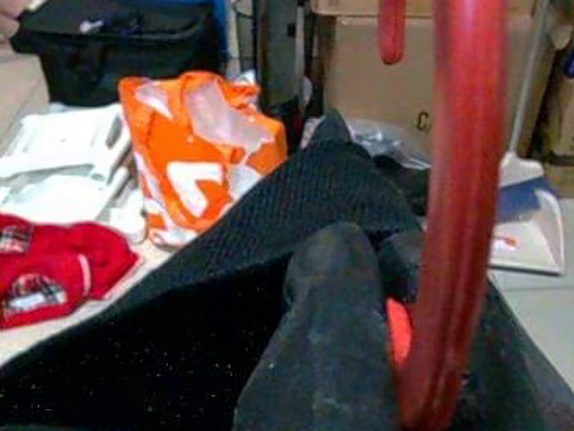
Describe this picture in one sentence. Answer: A black, fabric-like item and a curved red bar fill the foreground, with a bag, red cloth, white plastic items, a dustpan and cardboard boxes on a tiled floor behind them.
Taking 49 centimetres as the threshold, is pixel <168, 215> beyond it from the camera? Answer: Yes.
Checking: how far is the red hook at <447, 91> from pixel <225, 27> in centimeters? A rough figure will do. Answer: 166 centimetres.
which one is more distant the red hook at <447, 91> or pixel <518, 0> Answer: Pixel <518, 0>.
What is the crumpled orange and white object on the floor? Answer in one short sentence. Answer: It looks like a bag.
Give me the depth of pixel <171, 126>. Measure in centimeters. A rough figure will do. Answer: 105 centimetres.
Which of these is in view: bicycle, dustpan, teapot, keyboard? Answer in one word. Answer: Dustpan
